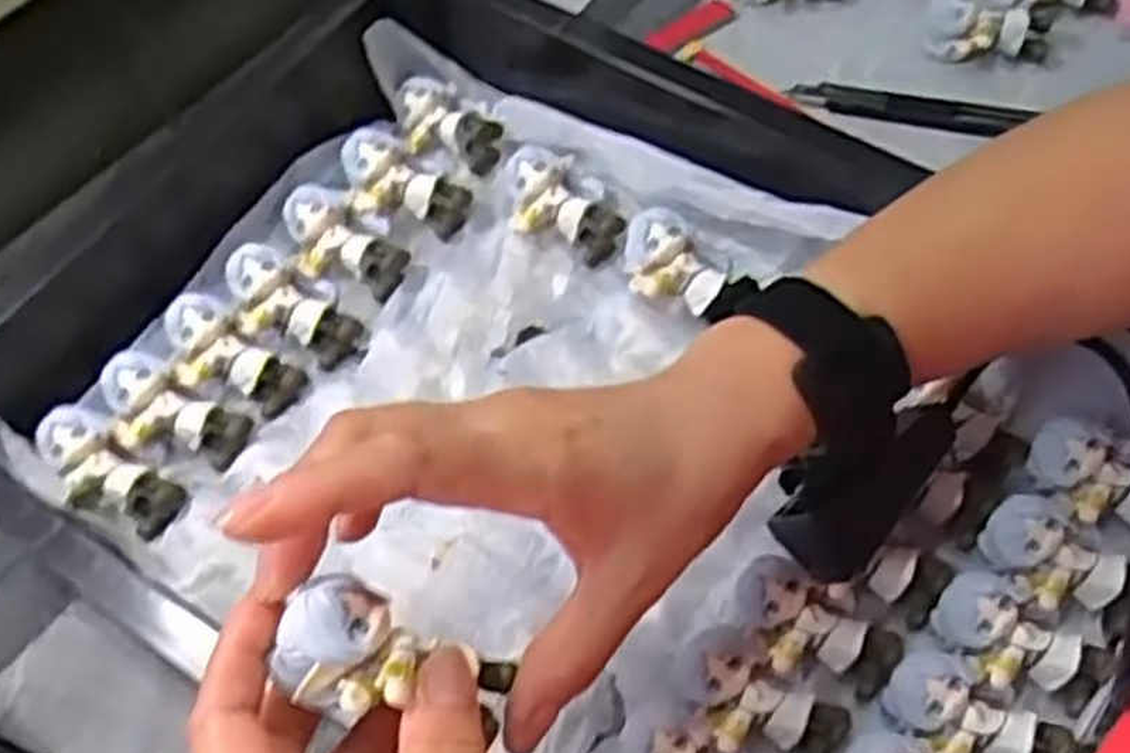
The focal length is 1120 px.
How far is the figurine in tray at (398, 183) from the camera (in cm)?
52.9
